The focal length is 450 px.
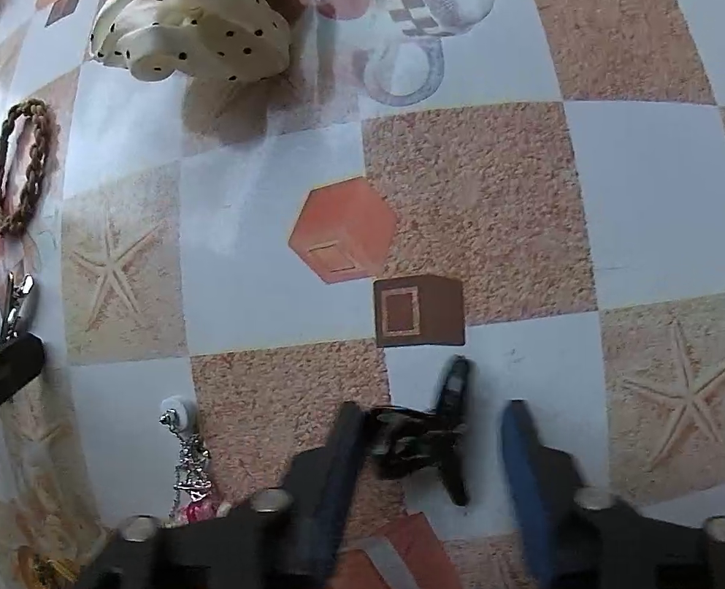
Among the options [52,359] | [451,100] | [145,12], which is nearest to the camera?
[145,12]

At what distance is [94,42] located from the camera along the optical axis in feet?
0.373

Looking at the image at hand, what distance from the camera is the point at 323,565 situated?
68mm

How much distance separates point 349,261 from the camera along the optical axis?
0.434ft

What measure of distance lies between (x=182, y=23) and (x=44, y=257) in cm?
11.5

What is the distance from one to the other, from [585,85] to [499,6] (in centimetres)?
4.2

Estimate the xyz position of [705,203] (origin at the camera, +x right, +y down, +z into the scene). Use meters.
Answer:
(0.110, -0.031, 0.113)

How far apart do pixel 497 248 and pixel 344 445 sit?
0.228 feet

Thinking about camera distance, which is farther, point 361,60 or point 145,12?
point 361,60

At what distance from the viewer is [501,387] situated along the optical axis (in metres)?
0.123

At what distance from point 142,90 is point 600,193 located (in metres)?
0.171

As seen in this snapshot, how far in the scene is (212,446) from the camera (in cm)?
13.8

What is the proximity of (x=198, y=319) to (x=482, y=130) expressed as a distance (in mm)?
107

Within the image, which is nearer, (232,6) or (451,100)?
(232,6)

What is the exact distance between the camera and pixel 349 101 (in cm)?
13.5

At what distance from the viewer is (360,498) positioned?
12.9 centimetres

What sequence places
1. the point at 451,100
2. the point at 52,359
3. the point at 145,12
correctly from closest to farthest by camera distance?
the point at 145,12 < the point at 451,100 < the point at 52,359

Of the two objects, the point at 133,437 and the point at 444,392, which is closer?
the point at 444,392

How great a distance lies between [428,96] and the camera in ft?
0.427

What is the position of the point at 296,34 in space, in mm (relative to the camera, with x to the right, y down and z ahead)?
(-26, -91, 139)

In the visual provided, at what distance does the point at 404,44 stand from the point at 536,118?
50mm

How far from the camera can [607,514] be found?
6.6 cm

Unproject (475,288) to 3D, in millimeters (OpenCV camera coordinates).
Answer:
(32, -2, 126)
